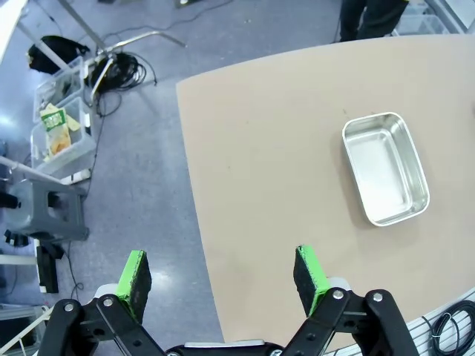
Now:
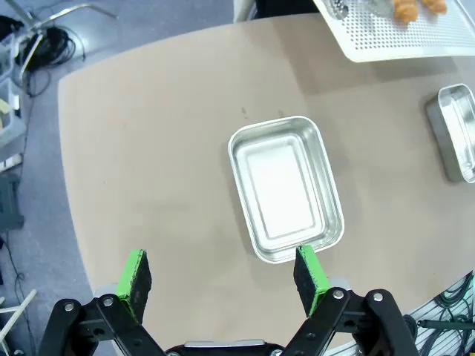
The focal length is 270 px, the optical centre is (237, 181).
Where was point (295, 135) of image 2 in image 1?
[385, 130]
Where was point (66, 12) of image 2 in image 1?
[135, 39]
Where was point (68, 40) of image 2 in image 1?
[138, 65]
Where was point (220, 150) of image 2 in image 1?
[329, 141]
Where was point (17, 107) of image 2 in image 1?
[88, 124]
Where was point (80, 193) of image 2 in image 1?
[201, 177]
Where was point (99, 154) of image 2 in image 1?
[221, 144]
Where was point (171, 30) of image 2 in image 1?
[239, 59]
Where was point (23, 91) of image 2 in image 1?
[93, 111]
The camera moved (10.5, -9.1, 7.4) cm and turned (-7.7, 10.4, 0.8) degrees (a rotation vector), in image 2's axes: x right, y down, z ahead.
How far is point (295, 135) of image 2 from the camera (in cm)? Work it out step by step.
Same point in image 1: (385, 130)
Lens distortion: too large to triangulate
Depth by eye: about 40.6 cm
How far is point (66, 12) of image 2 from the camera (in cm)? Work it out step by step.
Same point in image 1: (135, 39)
Lens distortion: too large to triangulate
Depth by eye: about 113.1 cm
